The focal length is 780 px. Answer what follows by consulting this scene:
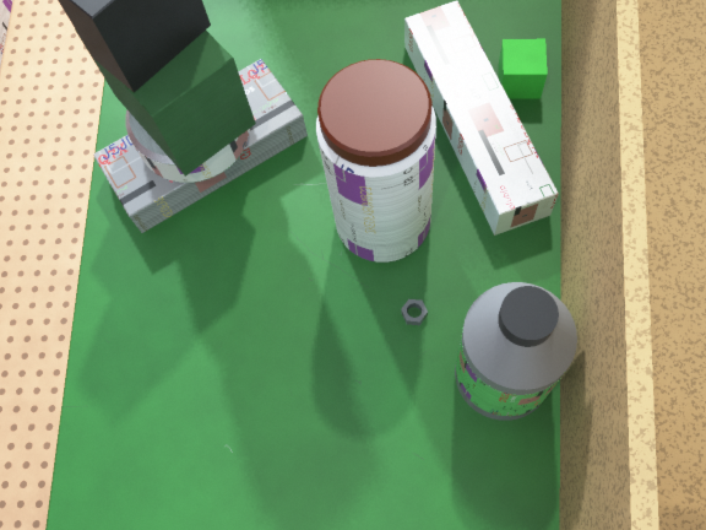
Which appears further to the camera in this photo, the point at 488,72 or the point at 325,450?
the point at 488,72

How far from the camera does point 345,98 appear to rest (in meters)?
0.438

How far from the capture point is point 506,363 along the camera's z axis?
1.400 ft

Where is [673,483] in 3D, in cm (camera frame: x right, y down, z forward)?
(20.2, 13.8, 49.2)

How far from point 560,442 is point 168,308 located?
28.8cm

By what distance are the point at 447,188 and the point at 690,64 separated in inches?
8.45

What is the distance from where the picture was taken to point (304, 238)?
1.892 feet

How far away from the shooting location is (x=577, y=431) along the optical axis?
454 millimetres

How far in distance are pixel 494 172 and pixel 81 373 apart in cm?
32.6

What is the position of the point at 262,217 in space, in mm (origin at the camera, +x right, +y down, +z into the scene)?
(-68, -36, 586)

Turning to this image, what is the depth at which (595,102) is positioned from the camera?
0.470 m

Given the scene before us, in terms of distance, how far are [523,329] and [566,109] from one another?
0.770 feet

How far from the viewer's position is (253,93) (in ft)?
1.940

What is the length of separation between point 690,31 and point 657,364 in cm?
27.6

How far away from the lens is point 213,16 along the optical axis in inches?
26.01

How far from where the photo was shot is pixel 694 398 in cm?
51.1

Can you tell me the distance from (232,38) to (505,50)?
0.227 m

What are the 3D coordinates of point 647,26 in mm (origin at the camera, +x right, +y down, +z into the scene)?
(234, -189, 622)

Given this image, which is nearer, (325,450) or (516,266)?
(325,450)

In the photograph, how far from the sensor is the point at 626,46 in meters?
0.419
